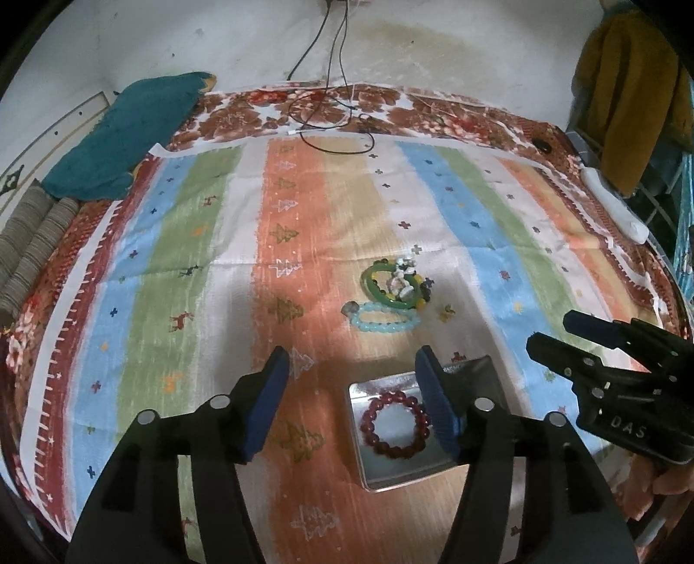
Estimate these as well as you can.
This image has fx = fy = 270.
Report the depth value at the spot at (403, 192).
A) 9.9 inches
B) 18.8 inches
B

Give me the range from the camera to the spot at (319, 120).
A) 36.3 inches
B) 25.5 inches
B

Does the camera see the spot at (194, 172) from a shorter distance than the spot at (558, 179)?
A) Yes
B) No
A

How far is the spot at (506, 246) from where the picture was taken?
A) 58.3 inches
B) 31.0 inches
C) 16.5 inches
C

